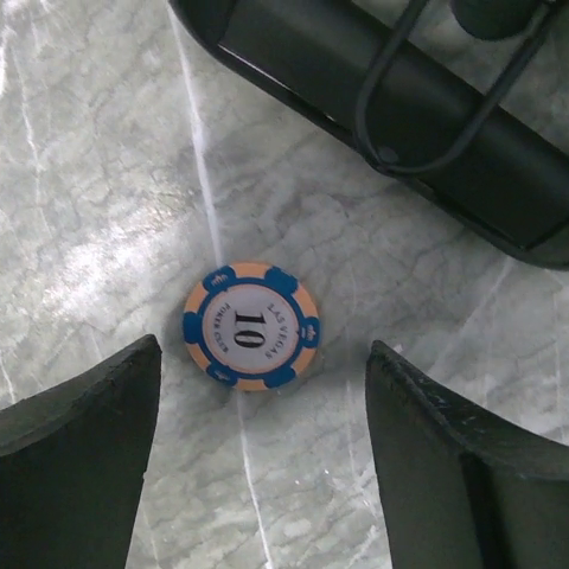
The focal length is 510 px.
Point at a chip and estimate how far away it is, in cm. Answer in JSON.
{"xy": [253, 323], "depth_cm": 15.0}
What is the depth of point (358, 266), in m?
0.145
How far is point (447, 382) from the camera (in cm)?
15.4
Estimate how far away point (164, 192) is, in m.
0.141
